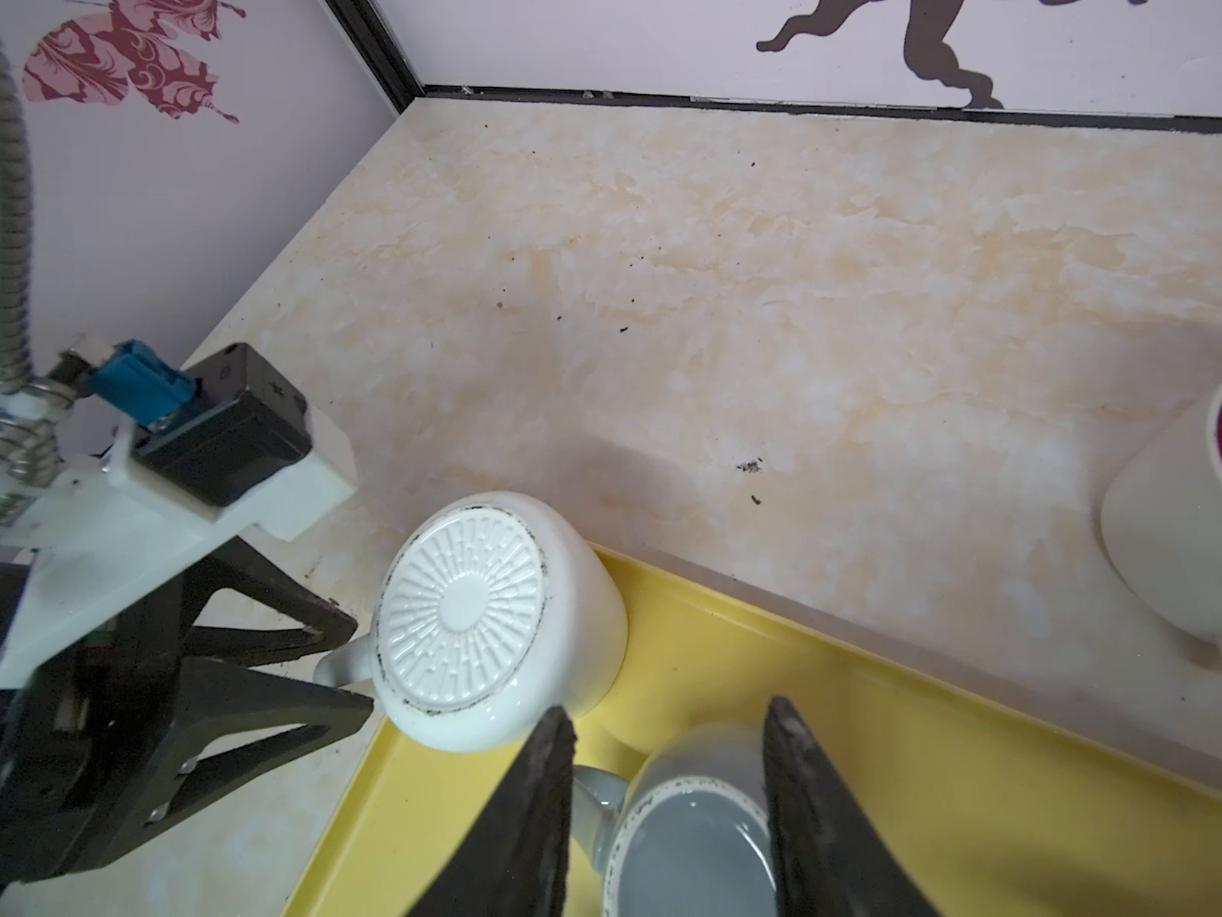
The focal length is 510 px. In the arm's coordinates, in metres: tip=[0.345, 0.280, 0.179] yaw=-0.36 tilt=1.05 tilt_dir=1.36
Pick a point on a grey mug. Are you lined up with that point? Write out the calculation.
Grey mug: at (689, 841)
Spot straight below the gripper: (725, 755)
Gap right in the picture ≈ -0.010 m
Gap up in the picture ≈ -0.019 m
Picture right, in the arm's axes = (cos(yaw), sin(yaw)) = (cos(-0.36), sin(-0.36)) = (0.936, -0.352)
Picture up, in the arm's axes = (-sin(yaw), cos(yaw)) = (0.352, 0.936)
Move = gap right · picture right + gap up · picture up = -0.010 · (0.936, -0.352) + (-0.019) · (0.352, 0.936) = (-0.016, -0.014) m
New position = tip + move = (0.345, 0.280) + (-0.016, -0.014) = (0.329, 0.266) m
Distance to move = √((-0.016)² + (-0.014)²) = 0.021 m
Lined up (within 0.02 m)? 0.021 ≥ 0.02, so no
